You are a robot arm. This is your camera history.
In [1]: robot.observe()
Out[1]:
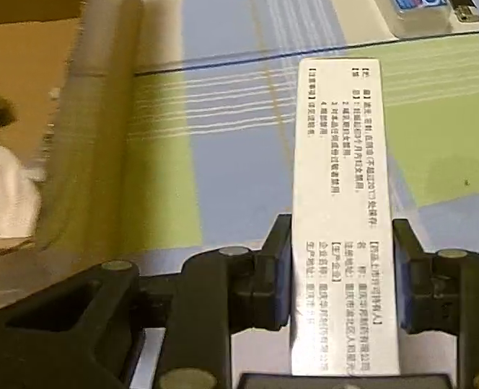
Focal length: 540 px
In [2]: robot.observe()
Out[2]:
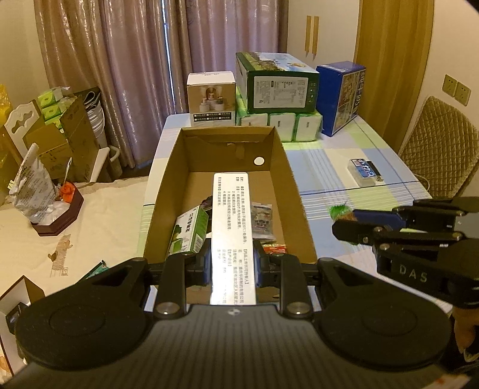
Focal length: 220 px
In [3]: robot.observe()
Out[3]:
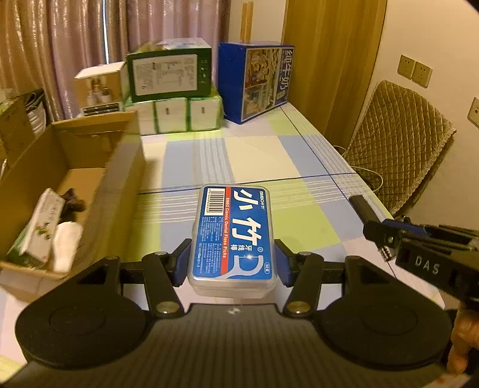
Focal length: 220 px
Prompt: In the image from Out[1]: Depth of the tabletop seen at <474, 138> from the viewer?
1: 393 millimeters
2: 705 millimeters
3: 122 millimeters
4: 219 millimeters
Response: 1

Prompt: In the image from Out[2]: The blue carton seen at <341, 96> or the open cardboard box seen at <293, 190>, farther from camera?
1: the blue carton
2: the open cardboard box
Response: 1

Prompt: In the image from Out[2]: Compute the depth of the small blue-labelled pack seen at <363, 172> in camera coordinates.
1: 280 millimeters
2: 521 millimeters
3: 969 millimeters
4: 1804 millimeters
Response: 2

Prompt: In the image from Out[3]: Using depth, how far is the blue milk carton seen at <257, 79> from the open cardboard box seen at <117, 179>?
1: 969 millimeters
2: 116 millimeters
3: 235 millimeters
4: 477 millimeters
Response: 4

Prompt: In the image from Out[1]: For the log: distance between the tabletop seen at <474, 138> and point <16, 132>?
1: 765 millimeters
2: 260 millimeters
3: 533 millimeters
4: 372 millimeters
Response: 4

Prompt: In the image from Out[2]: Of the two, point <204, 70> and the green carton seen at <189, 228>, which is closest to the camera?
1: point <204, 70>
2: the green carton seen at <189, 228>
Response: 2

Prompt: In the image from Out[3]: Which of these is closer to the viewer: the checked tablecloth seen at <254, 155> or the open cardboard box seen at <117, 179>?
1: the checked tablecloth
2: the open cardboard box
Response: 2

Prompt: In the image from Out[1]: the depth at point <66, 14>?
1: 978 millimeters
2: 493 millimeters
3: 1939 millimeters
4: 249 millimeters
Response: 2

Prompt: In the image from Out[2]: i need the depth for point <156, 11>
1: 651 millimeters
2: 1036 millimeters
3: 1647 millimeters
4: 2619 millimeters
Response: 2

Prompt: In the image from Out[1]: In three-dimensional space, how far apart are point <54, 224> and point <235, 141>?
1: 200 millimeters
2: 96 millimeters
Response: 1

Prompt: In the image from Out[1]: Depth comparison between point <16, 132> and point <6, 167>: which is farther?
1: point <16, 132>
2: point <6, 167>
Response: 1

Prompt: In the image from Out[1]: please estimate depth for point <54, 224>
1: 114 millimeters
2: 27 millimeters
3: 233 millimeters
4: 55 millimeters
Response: 3

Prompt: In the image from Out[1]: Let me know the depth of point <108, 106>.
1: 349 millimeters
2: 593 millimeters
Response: 1

